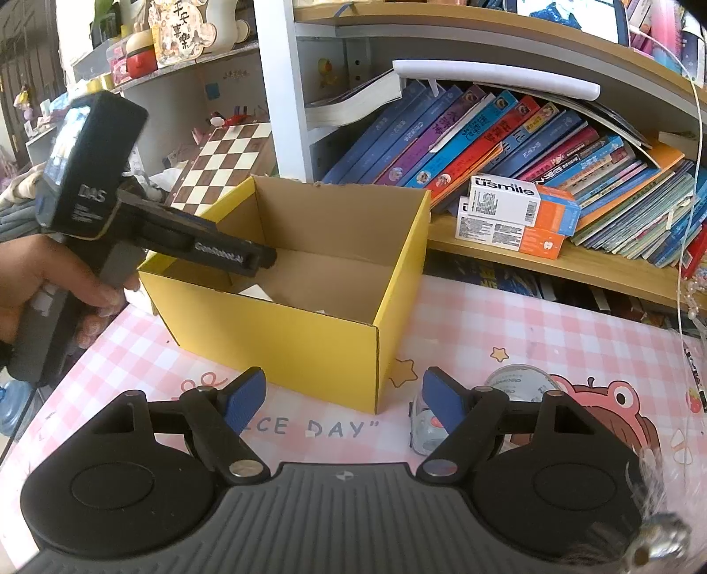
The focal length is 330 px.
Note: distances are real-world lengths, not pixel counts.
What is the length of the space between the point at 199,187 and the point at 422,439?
433 mm

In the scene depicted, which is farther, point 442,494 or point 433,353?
point 433,353

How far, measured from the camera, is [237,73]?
0.607 m

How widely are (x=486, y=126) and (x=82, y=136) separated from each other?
411mm

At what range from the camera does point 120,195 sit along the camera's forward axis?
0.151 meters

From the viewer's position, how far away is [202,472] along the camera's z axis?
52 mm

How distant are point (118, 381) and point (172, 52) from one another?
1.460ft

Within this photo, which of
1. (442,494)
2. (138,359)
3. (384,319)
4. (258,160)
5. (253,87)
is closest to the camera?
(442,494)

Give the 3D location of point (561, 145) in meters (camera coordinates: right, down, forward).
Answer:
(0.279, -0.190, 0.321)

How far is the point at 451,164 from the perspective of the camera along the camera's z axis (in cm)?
40.1

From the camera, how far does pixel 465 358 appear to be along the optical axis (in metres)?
0.319

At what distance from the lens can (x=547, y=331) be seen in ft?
1.088

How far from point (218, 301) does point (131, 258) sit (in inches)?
3.25

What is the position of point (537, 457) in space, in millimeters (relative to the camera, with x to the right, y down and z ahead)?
(40, 34, 53)

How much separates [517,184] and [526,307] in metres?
0.155

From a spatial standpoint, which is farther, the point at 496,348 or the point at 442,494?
the point at 496,348

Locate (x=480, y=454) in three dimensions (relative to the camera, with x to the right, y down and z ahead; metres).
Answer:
(0.030, 0.035, 0.061)

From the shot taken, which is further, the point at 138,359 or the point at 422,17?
the point at 138,359

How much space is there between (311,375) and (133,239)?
0.176 metres

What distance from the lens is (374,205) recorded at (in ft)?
1.245

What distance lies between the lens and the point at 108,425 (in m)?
0.064

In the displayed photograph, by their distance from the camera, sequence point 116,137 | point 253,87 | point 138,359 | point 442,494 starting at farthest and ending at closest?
point 253,87
point 138,359
point 116,137
point 442,494

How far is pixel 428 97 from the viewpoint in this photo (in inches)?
14.09
